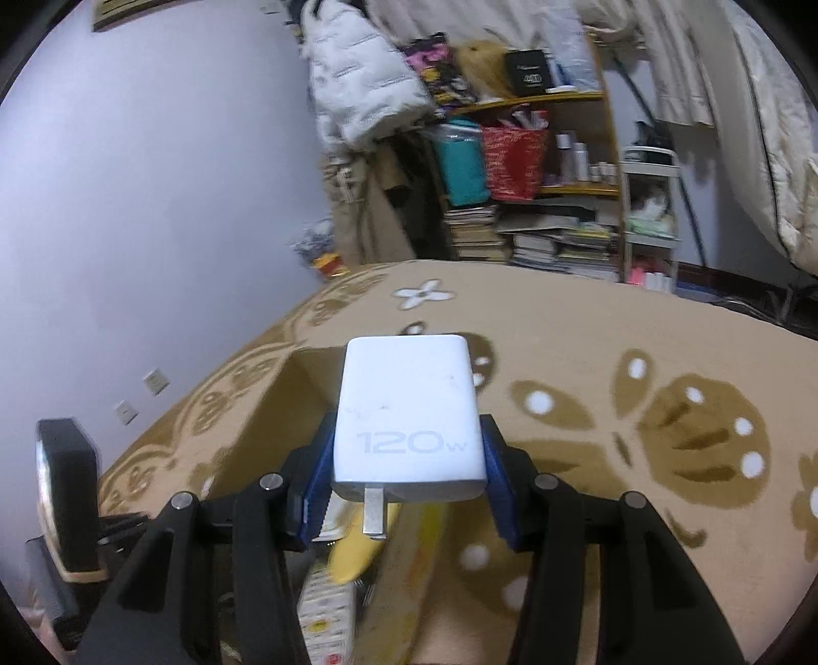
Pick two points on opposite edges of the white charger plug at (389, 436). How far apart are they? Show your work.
Real size ≈ 4.8 cm
Edge pixels: (335, 438), (481, 434)
Size in the image = sqrt((481 - 335)^2 + (438 - 434)^2) = 146 px
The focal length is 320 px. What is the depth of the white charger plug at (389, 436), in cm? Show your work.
Depth = focal length * real size / size in the image = 320 * 4.8 / 146 = 10.5 cm
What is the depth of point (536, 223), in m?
1.003
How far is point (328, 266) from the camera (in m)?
1.289
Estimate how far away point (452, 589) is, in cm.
17.7
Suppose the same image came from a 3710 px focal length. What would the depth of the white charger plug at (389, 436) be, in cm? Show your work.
Depth = focal length * real size / size in the image = 3710 * 4.8 / 146 = 122.0 cm
